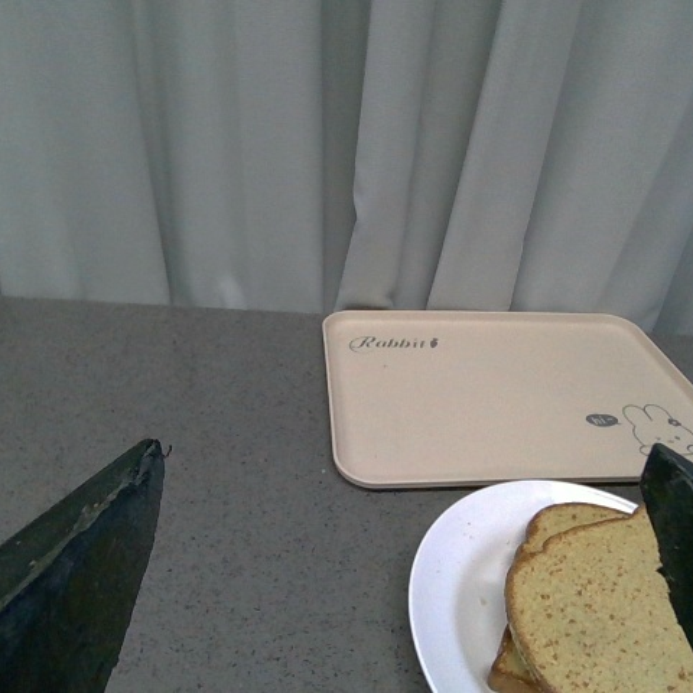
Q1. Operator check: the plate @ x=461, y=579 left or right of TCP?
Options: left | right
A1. right

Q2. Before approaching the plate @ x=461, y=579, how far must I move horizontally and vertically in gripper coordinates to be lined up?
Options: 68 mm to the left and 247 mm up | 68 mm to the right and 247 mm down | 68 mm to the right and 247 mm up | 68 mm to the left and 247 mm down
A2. 68 mm to the right and 247 mm down

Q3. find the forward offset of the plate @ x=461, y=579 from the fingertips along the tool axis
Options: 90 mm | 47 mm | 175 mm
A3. 175 mm

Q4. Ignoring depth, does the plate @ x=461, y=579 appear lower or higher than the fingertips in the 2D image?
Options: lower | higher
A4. lower

